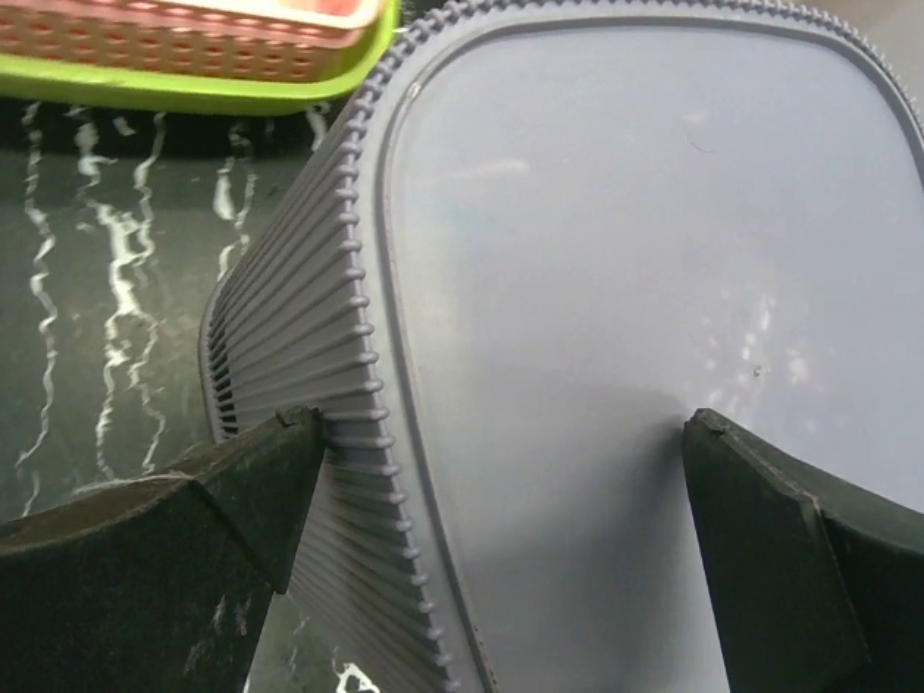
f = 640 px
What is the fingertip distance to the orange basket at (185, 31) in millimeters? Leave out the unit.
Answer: 264
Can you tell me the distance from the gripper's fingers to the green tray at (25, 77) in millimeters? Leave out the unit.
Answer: 290
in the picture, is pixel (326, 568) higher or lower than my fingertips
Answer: lower
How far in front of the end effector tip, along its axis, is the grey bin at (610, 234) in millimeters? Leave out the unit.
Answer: 32
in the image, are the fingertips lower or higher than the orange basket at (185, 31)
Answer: lower
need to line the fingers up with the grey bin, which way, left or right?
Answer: right
